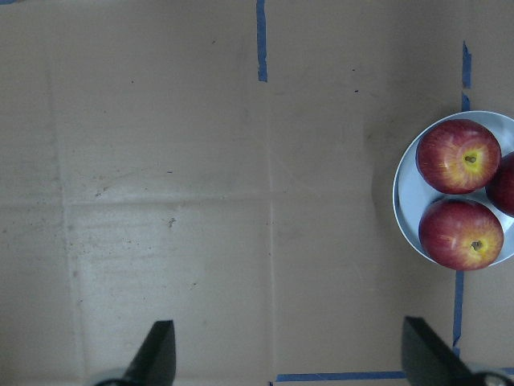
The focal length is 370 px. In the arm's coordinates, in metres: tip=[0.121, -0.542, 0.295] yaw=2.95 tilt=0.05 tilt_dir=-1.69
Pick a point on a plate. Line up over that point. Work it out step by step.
Plate: at (413, 195)
Spot straight below the gripper: (271, 227)
Offset right in the image ≈ 0.167 m
Offset up in the image ≈ 0.036 m
Image right, in the arm's axes = (cos(yaw), sin(yaw)) = (cos(2.95), sin(2.95)) = (-0.982, 0.190)
Image up, in the arm's axes = (-sin(yaw), cos(yaw)) = (-0.190, -0.982)
Move = offset right · image right + offset up · image up = 0.167 · (-0.982, 0.190) + 0.036 · (-0.190, -0.982) = (-0.171, -0.004) m
New position = tip + move = (0.121, -0.542) + (-0.171, -0.004) = (-0.050, -0.546) m
Length of the move = √((-0.171)² + (-0.004)²) = 0.171 m
Lined up already (within 0.02 m)? 0.171 ≥ 0.02, so no
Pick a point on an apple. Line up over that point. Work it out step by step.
Apple: at (459, 153)
Spot straight below the gripper: (271, 227)
Offset right in the image ≈ 0.188 m
Offset up in the image ≈ 0.081 m
Image right, in the arm's axes = (cos(yaw), sin(yaw)) = (cos(2.95), sin(2.95)) = (-0.982, 0.190)
Image up, in the arm's axes = (-sin(yaw), cos(yaw)) = (-0.190, -0.982)
Move = offset right · image right + offset up · image up = 0.188 · (-0.982, 0.190) + 0.081 · (-0.190, -0.982) = (-0.200, -0.044) m
New position = tip + move = (0.121, -0.542) + (-0.200, -0.044) = (-0.079, -0.586) m
Length of the move = √((-0.200)² + (-0.044)²) = 0.205 m
Lined up already (within 0.02 m)? 0.205 ≥ 0.02, so no
